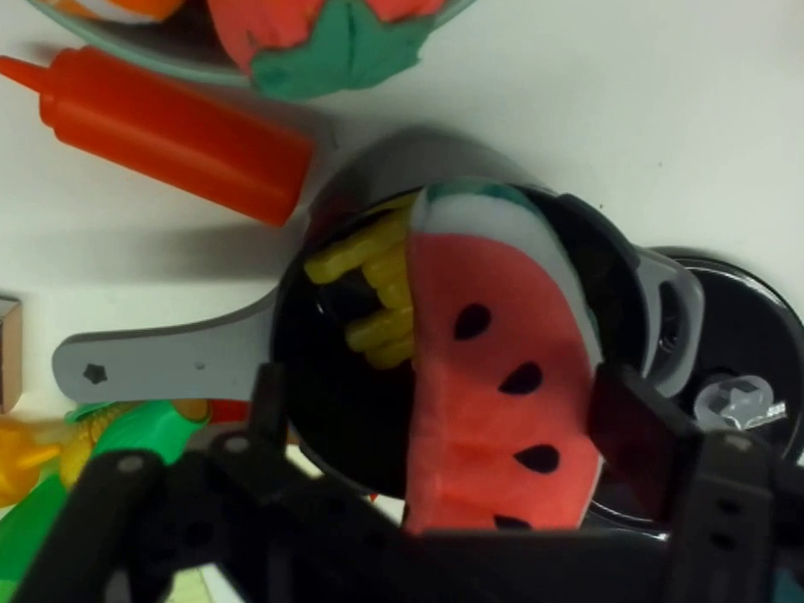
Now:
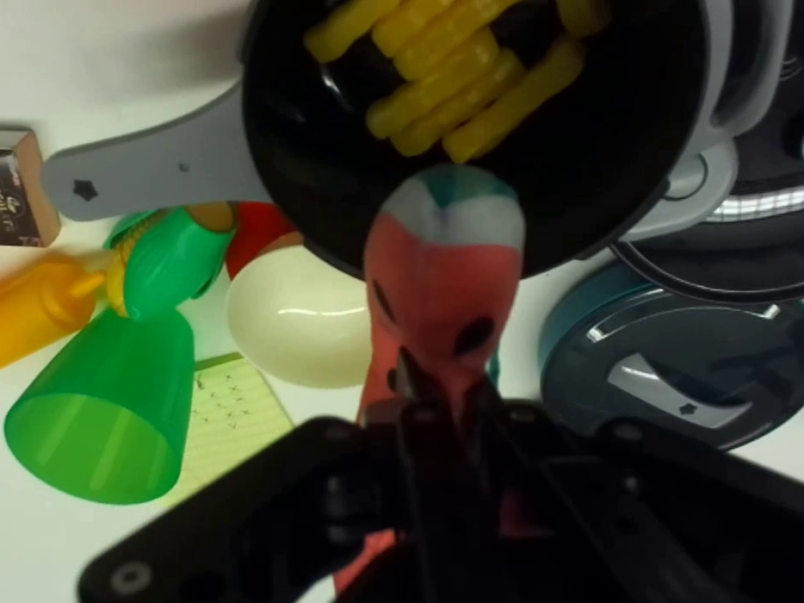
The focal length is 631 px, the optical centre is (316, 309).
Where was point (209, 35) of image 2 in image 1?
[215, 245]
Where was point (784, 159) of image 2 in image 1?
[682, 410]
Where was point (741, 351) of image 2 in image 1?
hidden
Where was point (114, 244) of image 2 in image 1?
[80, 419]
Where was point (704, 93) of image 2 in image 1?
[643, 365]
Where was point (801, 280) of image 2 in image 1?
hidden
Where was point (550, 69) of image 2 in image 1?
hidden
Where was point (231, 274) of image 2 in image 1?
hidden
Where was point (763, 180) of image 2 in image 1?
hidden
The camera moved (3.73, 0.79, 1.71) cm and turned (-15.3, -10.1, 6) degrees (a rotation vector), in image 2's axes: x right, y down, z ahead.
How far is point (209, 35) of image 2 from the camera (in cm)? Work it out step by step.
Match in image 1: (215, 245)
Lens distortion: small
With the camera's turn undone = (215, 245) rotated by (15.3, 10.1, -6) degrees = (309, 74)
Disparity in x = 309 − 209 = 100 px
Pixels from centre = 309 − 316 = -7 px
Depth = (focal length × move right − pixels from centre × move ahead) / disparity = (631 × 3.73 − (-7) × 1.71) / 100 = (2353.63 − (-11.97)) / 100 = 2365.6 / 100 = 23.7 cm
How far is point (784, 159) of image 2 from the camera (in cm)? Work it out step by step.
Match in image 1: (682, 410)
Lens distortion: small
With the camera's turn undone = (682, 410) rotated by (15.3, 10.1, -6) degrees = (851, 192)
Disparity in x = 851 − 784 = 67 px
Pixels from centre = 851 − 316 = 535 px
Depth = (focal length × move right − pixels from centre × move ahead) / disparity = (631 × 3.73 − 535 × 1.71) / 67 = (2353.63 − 914.85) / 67 = 1438.78 / 67 = 21.5 cm
